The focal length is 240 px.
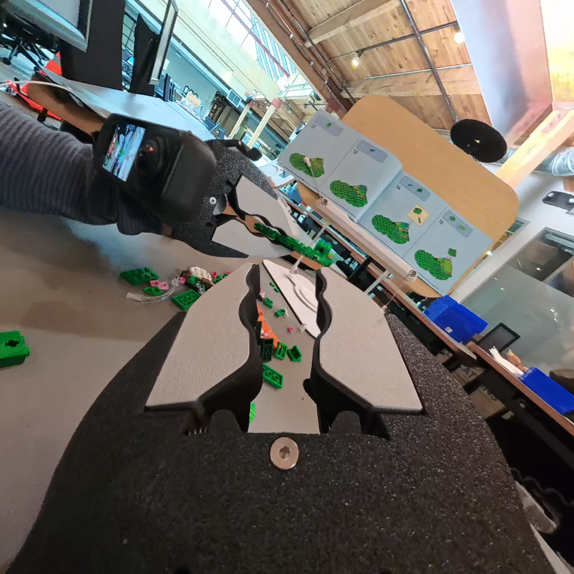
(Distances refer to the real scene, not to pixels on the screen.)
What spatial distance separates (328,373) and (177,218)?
4.38 inches

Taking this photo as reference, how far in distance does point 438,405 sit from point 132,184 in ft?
0.54

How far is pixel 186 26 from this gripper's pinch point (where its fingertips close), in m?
7.29

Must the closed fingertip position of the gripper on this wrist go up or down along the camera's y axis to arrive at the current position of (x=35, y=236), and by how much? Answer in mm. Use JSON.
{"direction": "up", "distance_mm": 30}

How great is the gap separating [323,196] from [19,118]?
36.1 cm

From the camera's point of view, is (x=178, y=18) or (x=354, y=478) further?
(x=178, y=18)

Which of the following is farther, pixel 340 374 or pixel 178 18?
pixel 178 18

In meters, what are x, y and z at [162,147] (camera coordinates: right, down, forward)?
(-0.061, -0.068, 0.118)

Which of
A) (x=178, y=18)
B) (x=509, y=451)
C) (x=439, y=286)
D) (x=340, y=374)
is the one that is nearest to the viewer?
(x=340, y=374)

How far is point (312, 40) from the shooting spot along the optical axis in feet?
14.77

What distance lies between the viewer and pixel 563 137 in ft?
7.25

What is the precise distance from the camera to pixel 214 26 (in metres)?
4.96

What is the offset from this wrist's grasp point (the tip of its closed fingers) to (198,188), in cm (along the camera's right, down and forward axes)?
(-4.8, -4.2, -1.5)

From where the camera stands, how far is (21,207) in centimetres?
19.7

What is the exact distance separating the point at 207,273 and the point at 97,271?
0.396 ft

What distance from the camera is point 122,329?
17.6cm

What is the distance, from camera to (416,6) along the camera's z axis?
9.702ft

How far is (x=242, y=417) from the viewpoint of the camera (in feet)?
0.59

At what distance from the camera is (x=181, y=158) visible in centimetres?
11.7

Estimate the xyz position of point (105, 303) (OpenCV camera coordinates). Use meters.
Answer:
(-0.139, 0.013, 0.184)

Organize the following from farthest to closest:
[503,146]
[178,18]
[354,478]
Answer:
[178,18], [503,146], [354,478]

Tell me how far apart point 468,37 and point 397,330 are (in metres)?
2.68

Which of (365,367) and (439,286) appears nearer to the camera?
(365,367)

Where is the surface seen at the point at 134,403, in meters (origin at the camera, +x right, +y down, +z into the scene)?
(-0.039, 0.030, 0.062)

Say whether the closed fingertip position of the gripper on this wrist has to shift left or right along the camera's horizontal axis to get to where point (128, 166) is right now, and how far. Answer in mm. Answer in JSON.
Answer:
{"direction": "left", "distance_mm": 90}

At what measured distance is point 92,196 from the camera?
8.13 inches

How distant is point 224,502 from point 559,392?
6.053 feet
